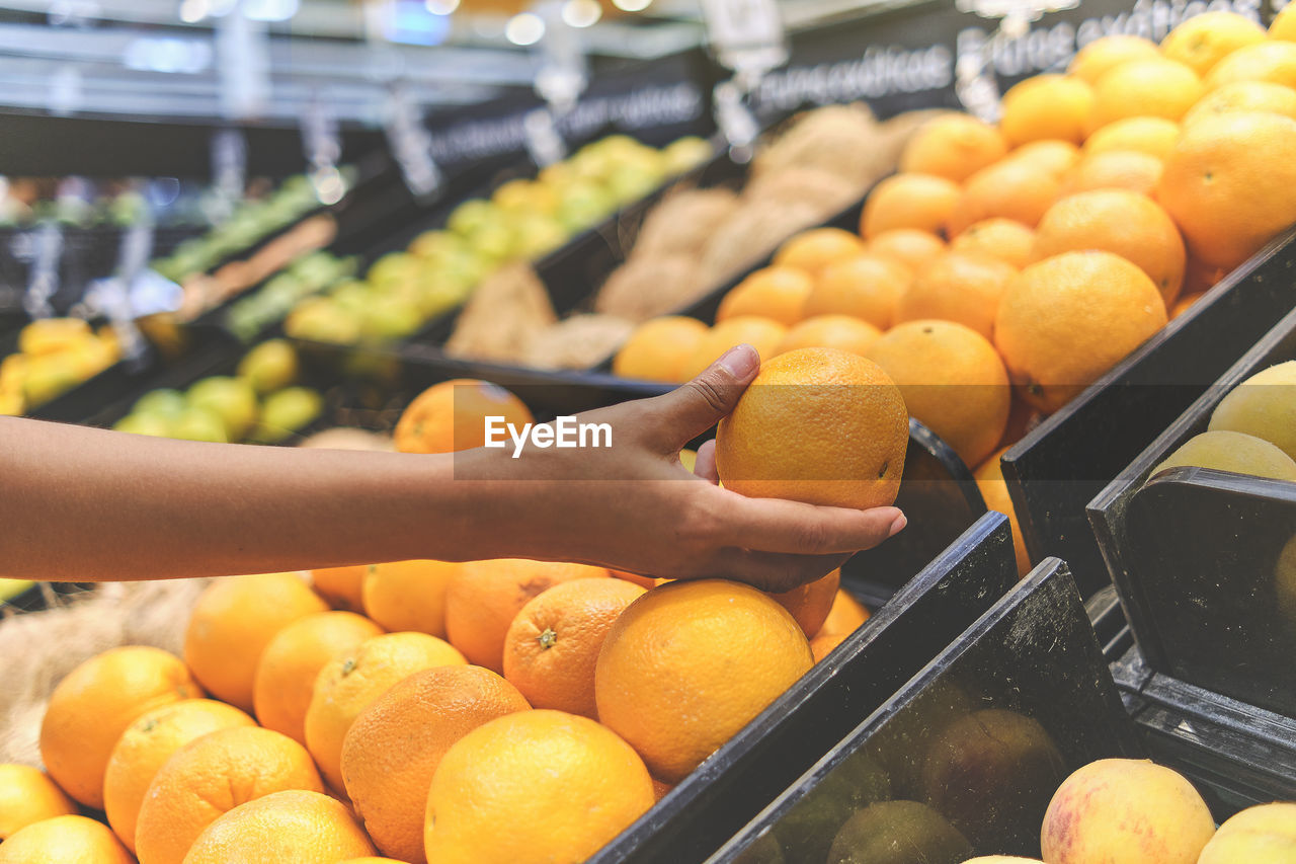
What length does the peach at (x=1125, y=816) have? Roughly is fine. Spell it out.
seven centimetres
Please report the distance between the lens and the peach at (x=1125, y=816). Roughly is fine. Spell it out.
forty-six centimetres
